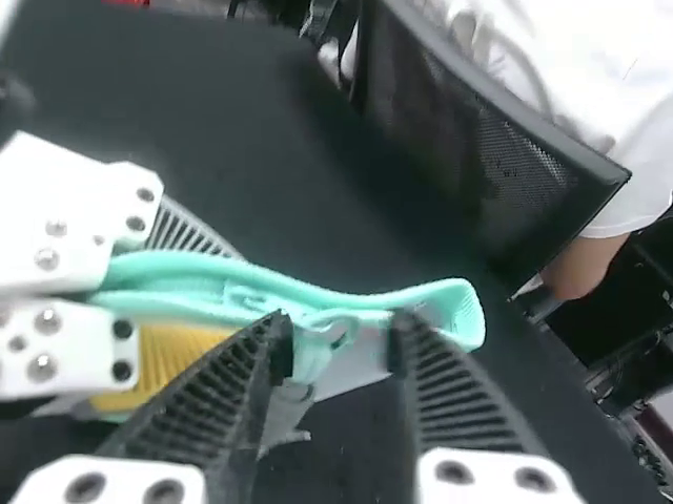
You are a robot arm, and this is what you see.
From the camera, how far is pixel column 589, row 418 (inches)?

Roughly 17.5 inches

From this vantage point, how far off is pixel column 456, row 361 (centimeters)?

Roughly 10.6 centimeters

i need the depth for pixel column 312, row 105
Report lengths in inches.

Roughly 22.8 inches

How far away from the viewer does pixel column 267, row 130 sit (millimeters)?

Roughly 513 millimeters

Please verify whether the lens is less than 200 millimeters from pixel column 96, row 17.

No

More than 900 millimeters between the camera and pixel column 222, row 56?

No

